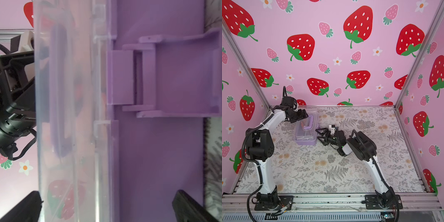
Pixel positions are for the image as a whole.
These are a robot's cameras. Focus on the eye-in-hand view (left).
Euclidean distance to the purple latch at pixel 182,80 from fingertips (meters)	0.09
